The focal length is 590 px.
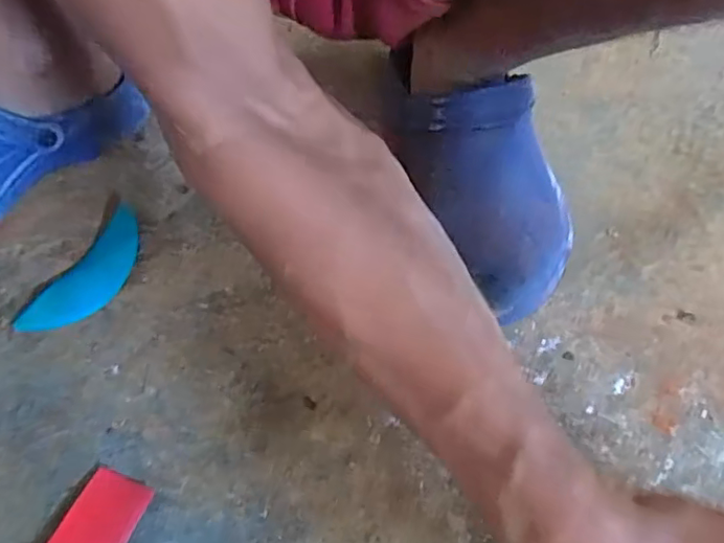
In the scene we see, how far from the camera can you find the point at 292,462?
1.245 ft

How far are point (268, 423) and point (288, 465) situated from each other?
0.033 metres

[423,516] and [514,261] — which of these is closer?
[423,516]

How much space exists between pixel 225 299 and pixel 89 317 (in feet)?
0.324

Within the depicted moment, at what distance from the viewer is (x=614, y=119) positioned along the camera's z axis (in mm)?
560

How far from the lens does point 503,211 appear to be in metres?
0.421

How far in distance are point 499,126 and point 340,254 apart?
8.97 inches

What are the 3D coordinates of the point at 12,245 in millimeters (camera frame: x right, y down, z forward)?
(-269, -18, 458)

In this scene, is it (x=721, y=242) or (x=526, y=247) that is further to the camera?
(x=721, y=242)

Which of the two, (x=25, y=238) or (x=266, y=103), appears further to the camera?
(x=25, y=238)

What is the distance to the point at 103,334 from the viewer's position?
0.422 metres

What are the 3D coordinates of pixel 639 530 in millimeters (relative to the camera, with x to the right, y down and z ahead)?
(106, 99, 216)

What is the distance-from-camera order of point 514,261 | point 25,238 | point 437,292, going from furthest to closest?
point 25,238 > point 514,261 > point 437,292

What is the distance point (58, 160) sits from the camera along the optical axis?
473mm

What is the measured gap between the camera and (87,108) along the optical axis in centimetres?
46.8

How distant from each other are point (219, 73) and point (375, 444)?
0.249 m

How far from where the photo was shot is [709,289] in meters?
0.464

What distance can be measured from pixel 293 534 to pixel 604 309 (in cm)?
28.0

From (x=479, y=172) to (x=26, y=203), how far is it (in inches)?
13.68

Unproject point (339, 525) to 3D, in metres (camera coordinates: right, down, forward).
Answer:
(-0.014, 0.163, 0.358)

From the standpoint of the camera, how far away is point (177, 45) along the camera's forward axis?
0.222 meters

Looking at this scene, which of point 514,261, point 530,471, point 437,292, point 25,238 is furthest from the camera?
point 25,238

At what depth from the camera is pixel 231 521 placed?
355 millimetres
